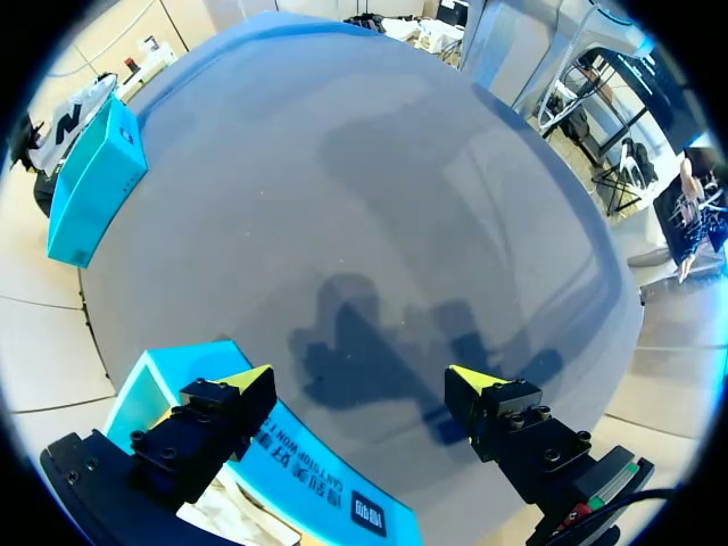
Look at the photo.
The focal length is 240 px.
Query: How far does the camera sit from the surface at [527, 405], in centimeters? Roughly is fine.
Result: 6 cm
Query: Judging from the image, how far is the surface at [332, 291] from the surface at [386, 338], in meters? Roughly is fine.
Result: 0.08 m
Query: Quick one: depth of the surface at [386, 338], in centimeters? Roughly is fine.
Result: 27 cm
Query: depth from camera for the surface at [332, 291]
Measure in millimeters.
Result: 273 mm
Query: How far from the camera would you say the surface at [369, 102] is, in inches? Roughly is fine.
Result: 13 in
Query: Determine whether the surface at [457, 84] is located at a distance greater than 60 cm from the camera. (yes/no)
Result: no
